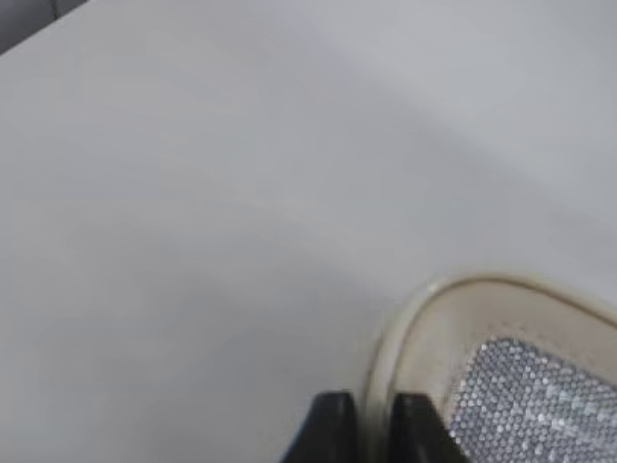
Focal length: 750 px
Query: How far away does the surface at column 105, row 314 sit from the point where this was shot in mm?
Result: About 250 millimetres.
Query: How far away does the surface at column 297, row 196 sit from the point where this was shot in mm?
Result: About 287 millimetres.
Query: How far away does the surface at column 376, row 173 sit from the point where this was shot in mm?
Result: About 299 millimetres.
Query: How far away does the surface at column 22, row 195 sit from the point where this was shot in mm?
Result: About 269 millimetres.
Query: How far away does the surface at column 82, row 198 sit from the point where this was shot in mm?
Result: About 273 millimetres.
